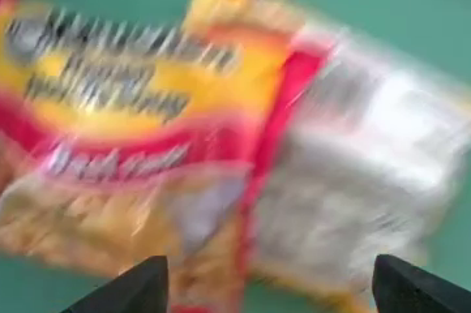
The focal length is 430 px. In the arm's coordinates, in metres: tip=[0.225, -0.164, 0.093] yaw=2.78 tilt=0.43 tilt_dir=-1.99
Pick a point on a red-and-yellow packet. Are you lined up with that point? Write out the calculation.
Red-and-yellow packet: pixel (107, 157)
Where the gripper would land: (260, 262)
Gap right in the picture: about -0.055 m
Gap up in the picture: about 0.038 m
Picture right, in the arm's axes = (cos(yaw), sin(yaw)) = (cos(2.78), sin(2.78)) = (-0.935, 0.354)
Picture up, in the arm's axes = (-sin(yaw), cos(yaw)) = (-0.354, -0.935)
Move = gap right * picture right + gap up * picture up = -0.055 * (-0.935, 0.354) + 0.038 * (-0.354, -0.935) = (0.038, -0.055) m
Target = tip + move = (0.225, -0.164) + (0.038, -0.055) = (0.263, -0.219) m
Distance to move = sqrt(0.038^2 + (-0.055)^2) = 0.067 m
Lined up (within 0.02 m)? 0.067 >= 0.02, so no
